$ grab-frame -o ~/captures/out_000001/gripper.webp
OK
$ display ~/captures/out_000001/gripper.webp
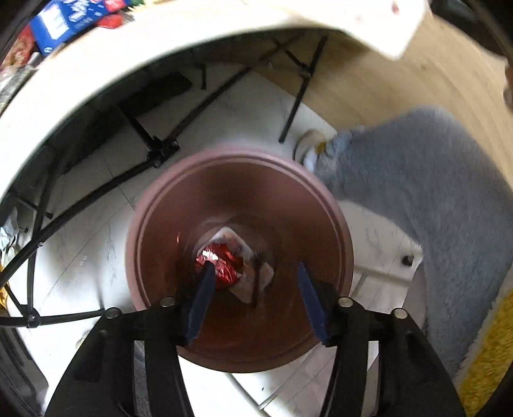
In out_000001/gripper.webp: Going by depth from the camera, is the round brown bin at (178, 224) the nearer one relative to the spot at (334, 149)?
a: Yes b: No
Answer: a
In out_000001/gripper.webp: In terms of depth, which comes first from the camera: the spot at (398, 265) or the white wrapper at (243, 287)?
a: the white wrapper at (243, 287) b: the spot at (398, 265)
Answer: a
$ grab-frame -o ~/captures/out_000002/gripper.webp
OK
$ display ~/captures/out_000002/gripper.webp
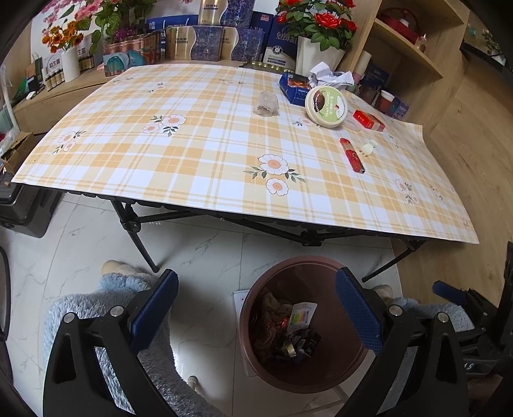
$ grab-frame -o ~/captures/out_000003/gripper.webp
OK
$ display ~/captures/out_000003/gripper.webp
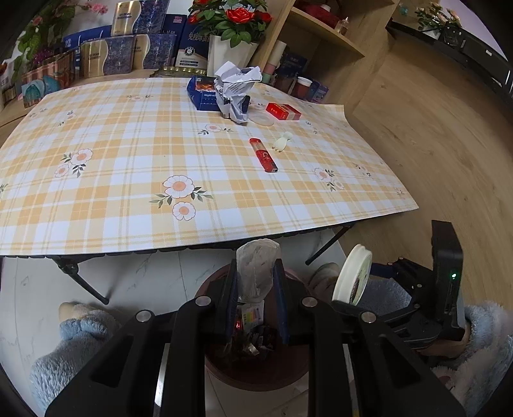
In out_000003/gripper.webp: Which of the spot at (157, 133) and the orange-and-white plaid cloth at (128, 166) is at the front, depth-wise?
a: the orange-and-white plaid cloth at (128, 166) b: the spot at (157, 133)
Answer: a
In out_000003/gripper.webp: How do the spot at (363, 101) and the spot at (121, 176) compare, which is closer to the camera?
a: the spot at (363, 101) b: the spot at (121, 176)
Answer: b
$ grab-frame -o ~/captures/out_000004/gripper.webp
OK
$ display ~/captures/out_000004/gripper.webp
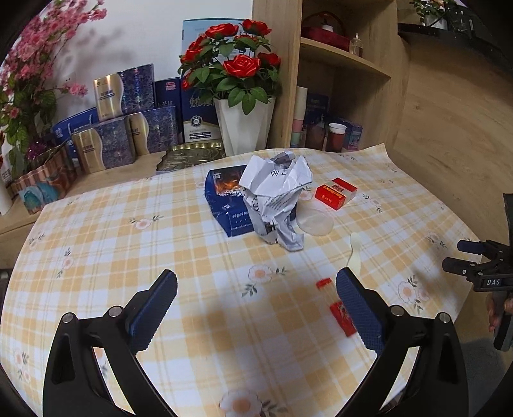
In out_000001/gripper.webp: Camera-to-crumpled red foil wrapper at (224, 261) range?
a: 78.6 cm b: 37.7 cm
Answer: b
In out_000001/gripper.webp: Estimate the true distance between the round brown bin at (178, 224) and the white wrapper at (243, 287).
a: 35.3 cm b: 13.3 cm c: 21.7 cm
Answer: c
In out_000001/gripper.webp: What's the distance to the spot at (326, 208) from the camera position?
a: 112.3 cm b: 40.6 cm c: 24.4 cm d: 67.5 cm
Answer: c
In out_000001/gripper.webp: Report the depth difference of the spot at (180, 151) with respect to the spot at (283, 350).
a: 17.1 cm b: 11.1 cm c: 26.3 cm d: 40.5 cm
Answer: d
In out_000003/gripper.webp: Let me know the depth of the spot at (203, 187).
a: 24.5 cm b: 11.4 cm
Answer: a
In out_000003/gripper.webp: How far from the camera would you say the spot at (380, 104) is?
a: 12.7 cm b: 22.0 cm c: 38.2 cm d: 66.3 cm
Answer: d
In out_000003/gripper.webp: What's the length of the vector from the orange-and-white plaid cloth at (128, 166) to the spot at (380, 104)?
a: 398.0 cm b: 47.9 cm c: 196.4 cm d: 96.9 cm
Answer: d
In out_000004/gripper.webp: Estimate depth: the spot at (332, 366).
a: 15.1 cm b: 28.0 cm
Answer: a
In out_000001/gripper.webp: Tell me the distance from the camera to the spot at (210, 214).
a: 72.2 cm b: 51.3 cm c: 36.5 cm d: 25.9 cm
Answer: c
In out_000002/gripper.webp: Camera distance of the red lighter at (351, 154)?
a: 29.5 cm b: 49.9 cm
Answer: a
